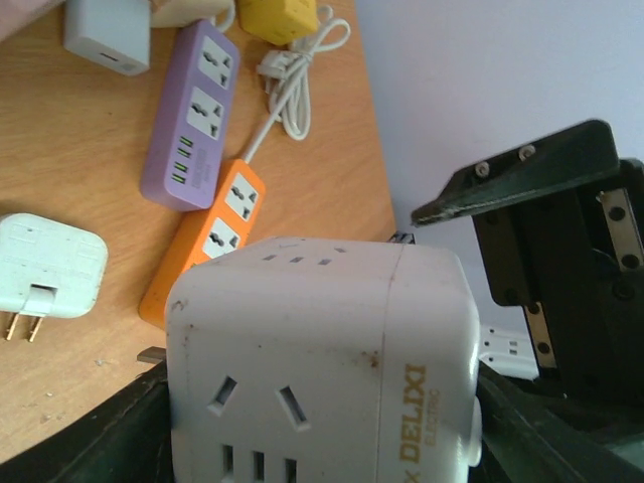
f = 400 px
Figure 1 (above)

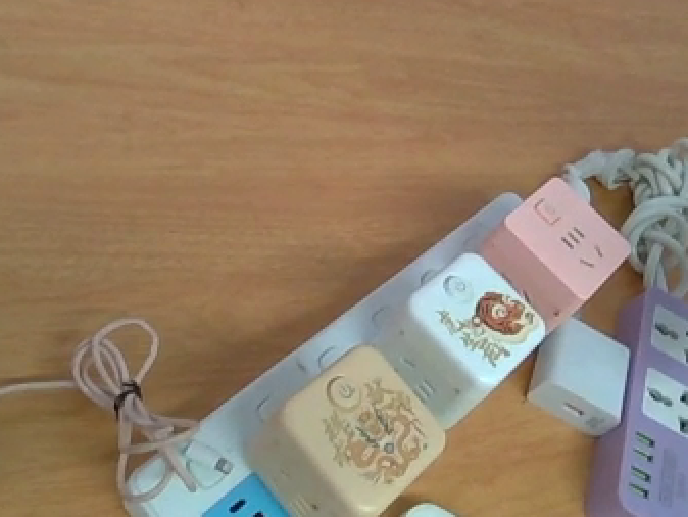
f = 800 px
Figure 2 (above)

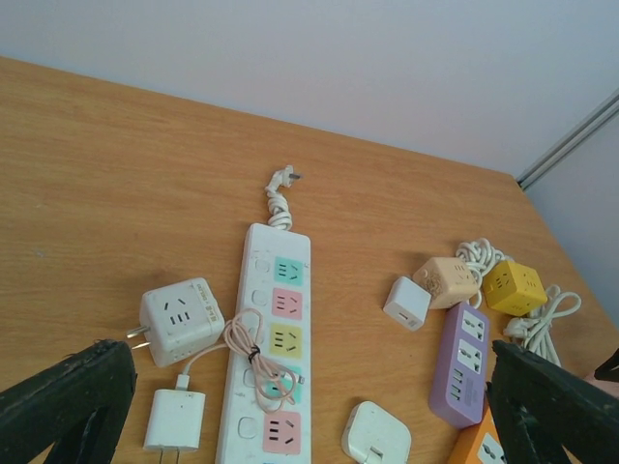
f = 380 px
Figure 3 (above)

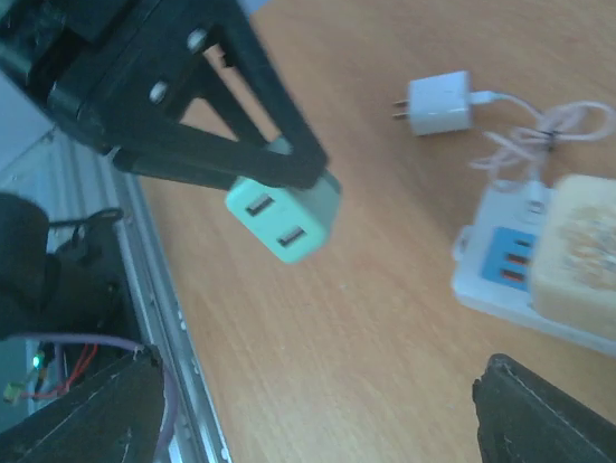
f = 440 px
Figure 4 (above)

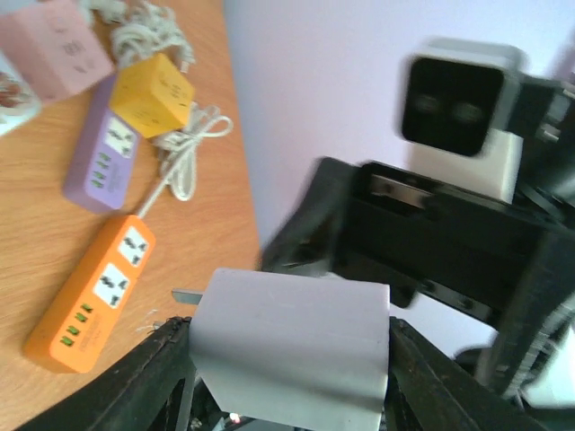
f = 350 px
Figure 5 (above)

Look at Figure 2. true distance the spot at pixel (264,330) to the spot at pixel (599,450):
0.203 meters
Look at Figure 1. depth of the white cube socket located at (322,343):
0.067 meters
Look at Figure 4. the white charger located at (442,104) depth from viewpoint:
0.314 meters
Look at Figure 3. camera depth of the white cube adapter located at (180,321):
0.322 meters
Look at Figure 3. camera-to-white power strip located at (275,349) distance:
0.371 meters
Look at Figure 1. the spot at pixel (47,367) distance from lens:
0.246 meters
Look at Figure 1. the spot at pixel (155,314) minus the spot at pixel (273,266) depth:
0.211 meters
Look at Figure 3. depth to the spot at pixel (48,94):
0.491 meters
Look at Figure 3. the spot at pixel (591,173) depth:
0.801 meters
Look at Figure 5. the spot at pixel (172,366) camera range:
0.074 meters
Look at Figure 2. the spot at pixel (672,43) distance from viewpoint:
0.742 meters
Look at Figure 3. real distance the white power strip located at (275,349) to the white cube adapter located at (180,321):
0.099 meters
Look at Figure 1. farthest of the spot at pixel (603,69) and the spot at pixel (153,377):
The spot at pixel (603,69)
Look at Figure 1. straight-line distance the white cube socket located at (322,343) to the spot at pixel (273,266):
0.021 meters
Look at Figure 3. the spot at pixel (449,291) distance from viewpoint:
0.489 meters
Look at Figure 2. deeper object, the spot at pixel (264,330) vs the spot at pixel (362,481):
The spot at pixel (264,330)
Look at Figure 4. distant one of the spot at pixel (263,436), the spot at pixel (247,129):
The spot at pixel (263,436)
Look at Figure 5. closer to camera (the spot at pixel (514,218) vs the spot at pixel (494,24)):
The spot at pixel (514,218)
